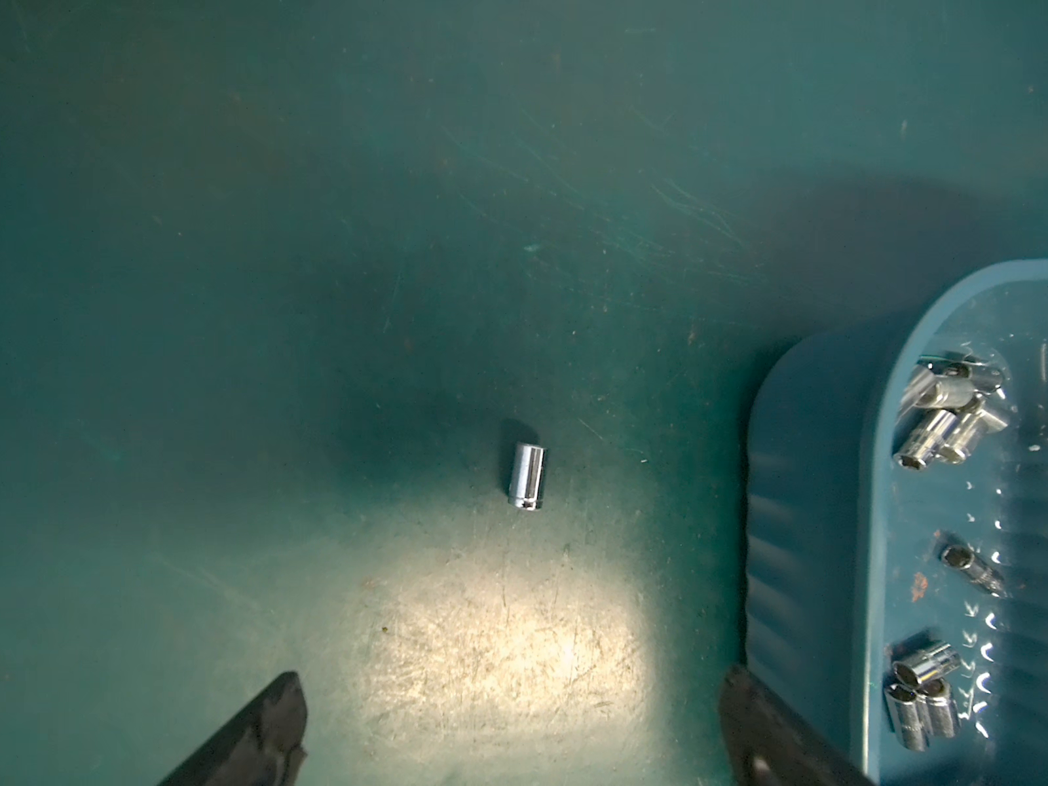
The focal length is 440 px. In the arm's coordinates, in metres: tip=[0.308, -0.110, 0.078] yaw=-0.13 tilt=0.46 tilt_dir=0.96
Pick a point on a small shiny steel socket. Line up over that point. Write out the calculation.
Small shiny steel socket: at (530, 454)
Spot straight below the gripper: (475, 548)
Offset right in the picture ~ 0.018 m
Offset up in the picture ~ 0.032 m
Picture right, in the arm's axes = (cos(yaw), sin(yaw)) = (cos(-0.13), sin(-0.13)) = (0.992, -0.130)
Picture up, in the arm's axes = (-sin(yaw), cos(yaw)) = (0.130, 0.992)
Move = offset right * picture right + offset up * picture up = 0.018 * (0.992, -0.130) + 0.032 * (0.130, 0.992) = (0.022, 0.029) m
New position = tip + move = (0.308, -0.110) + (0.022, 0.029) = (0.330, -0.081) m
Distance to move = sqrt(0.022**2 + 0.029**2) = 0.036 m
Lined up to begin with (within 0.02 m)? 0.036 >= 0.02, so no
